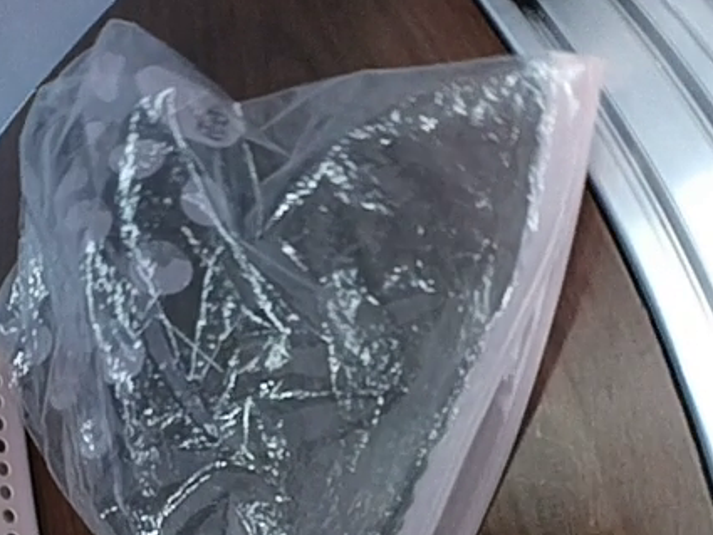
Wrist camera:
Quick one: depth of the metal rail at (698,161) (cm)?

15.1 cm

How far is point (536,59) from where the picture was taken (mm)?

161 mm

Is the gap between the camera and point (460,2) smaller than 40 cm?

Yes

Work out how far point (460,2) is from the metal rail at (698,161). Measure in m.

0.116 m

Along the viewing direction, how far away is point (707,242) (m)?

0.145 m

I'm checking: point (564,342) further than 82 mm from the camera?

Yes

